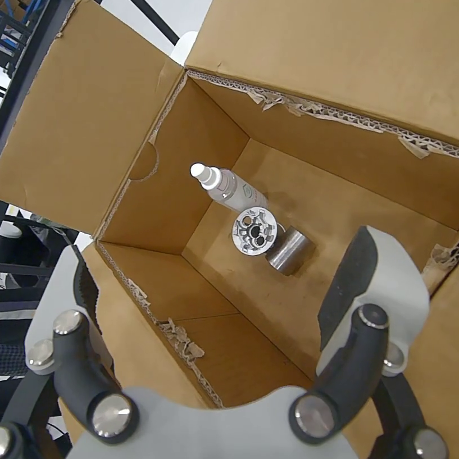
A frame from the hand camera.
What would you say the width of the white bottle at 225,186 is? 0.037 m
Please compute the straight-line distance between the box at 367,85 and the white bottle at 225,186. 0.163 m
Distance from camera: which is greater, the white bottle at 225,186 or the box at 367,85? the white bottle
